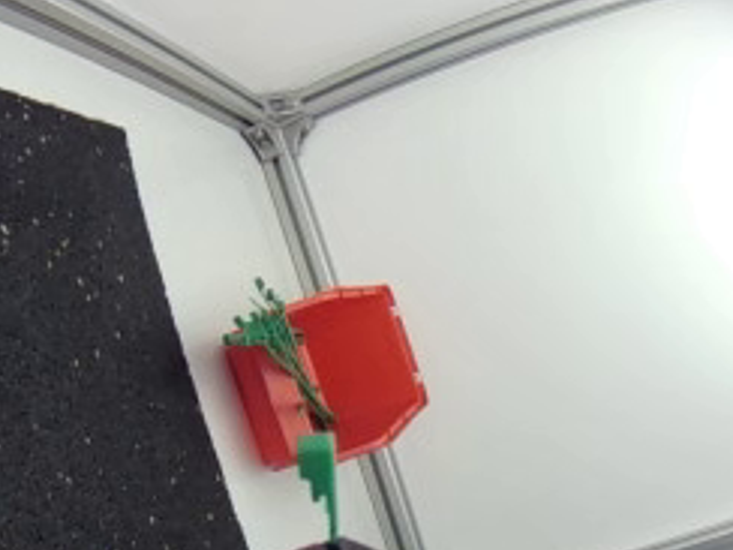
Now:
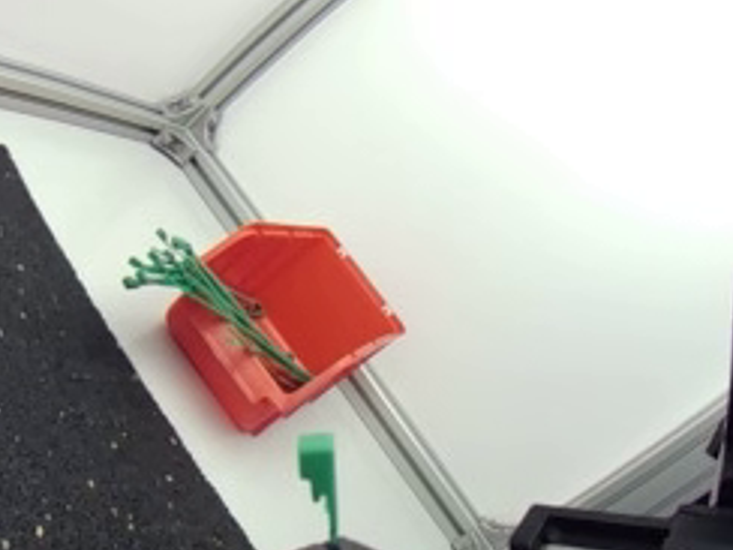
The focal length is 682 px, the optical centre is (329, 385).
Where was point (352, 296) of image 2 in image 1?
[392, 357]
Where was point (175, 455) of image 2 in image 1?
[217, 492]
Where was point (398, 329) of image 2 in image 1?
[422, 399]
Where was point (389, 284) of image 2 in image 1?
[424, 349]
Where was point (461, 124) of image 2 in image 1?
[536, 222]
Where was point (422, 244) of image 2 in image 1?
[462, 318]
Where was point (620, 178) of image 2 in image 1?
[659, 324]
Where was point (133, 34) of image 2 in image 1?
[266, 33]
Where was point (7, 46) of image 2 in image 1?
[146, 14]
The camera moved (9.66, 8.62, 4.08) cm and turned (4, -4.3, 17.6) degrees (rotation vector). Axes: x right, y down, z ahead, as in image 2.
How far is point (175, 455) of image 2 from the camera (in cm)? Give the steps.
Same point in image 1: (217, 492)
Lens distortion: small
Corrected for the turn = (217, 492) rotated by (-4, 4.3, -17.6) degrees = (312, 561)
Disparity in x = 312 - 175 = 137 px
Pixels from centre = 312 - 329 = -17 px
Depth = (focal length * move right - pixels from centre * move ahead) / disparity = (682 * 9.66 - (-17) * 4.08) / 137 = (6588.12 - (-69.36)) / 137 = 6657.48 / 137 = 48.6 cm
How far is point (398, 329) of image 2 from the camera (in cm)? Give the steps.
Same point in image 1: (422, 399)
Lens distortion: small
Corrected for the turn = (422, 399) rotated by (-4, 4.3, -17.6) degrees = (481, 409)
Disparity in x = 481 - 398 = 83 px
Pixels from centre = 481 - 329 = 152 px
Depth = (focal length * move right - pixels from centre * move ahead) / disparity = (682 * 9.66 - 152 * 4.08) / 83 = (6588.12 - 620.16) / 83 = 5967.96 / 83 = 71.9 cm
